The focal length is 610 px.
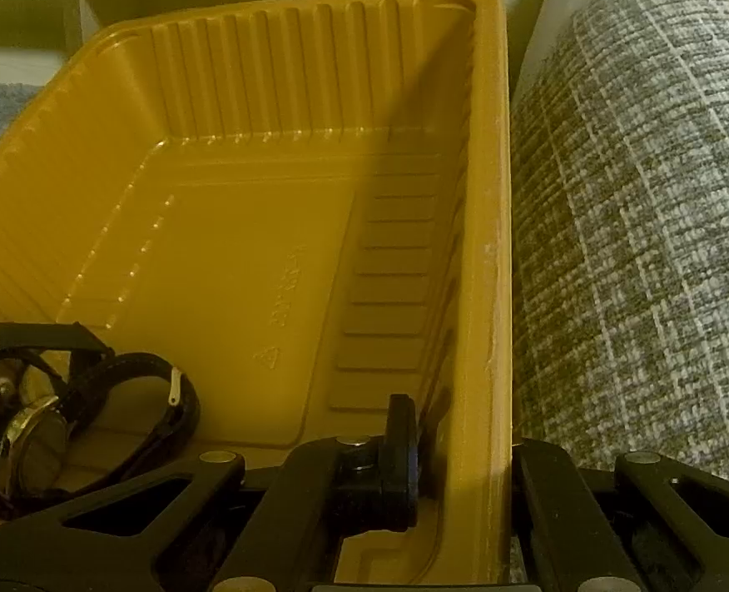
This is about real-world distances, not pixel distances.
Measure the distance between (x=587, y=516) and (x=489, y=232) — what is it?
0.07 m

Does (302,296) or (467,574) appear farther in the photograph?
(302,296)

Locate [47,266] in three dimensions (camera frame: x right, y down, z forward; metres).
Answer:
(-0.134, -0.011, 0.240)

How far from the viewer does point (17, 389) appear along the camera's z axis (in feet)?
0.56

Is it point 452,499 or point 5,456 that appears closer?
point 452,499

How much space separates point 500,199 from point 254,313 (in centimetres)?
11.8

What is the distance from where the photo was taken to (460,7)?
25.1cm

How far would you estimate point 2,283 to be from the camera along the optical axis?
8.49 inches

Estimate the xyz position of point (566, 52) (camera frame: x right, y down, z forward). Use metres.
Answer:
(0.089, -0.109, 0.254)

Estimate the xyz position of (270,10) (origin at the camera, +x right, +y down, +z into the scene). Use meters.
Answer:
(-0.046, -0.131, 0.266)

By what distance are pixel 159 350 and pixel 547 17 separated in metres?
0.32

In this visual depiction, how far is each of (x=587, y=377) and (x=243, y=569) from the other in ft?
0.52

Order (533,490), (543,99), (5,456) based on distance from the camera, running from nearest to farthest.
1. (533,490)
2. (5,456)
3. (543,99)

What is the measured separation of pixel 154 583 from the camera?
5.8 centimetres

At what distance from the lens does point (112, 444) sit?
18.5 cm

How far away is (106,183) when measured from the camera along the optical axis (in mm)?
278

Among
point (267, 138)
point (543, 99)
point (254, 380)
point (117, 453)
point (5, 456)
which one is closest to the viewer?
point (5, 456)

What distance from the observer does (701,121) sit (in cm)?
18.8

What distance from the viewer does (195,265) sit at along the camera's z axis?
24.9cm

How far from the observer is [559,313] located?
0.705 ft

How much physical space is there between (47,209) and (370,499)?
219 millimetres

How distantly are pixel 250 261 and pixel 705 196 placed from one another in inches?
6.74
